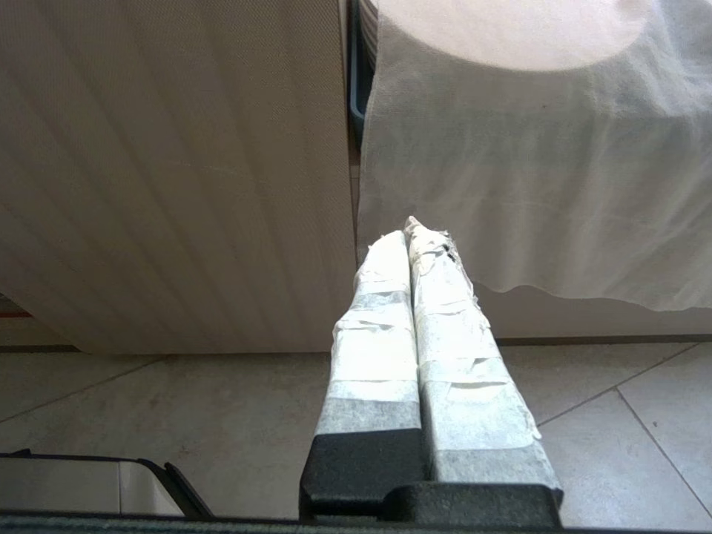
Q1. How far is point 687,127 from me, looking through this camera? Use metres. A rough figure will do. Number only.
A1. 0.35

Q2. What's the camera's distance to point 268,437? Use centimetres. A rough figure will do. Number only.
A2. 68

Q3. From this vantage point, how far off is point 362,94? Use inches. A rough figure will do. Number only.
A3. 14

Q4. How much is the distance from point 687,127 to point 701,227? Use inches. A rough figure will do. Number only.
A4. 5

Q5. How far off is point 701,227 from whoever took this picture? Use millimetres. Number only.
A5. 434

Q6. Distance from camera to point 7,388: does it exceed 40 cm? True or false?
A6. True

